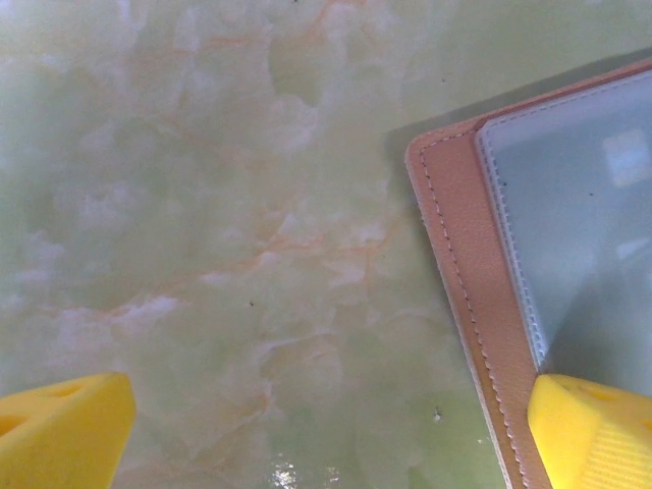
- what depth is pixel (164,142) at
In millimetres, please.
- Pixel (164,142) lies at roughly 107mm from the camera.
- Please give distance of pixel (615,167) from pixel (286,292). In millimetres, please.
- Taking depth into account, pixel (615,167) and pixel (286,292) are 84mm apart.
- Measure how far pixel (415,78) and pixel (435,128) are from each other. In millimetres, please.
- A straight line from pixel (415,78) to pixel (435,128) would be 14mm long.
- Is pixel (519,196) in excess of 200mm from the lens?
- no
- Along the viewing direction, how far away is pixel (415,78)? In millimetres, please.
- The z-distance from the camera to pixel (415,78) is 101mm.
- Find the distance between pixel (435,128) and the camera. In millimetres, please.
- Pixel (435,128) has a depth from the camera of 100mm.
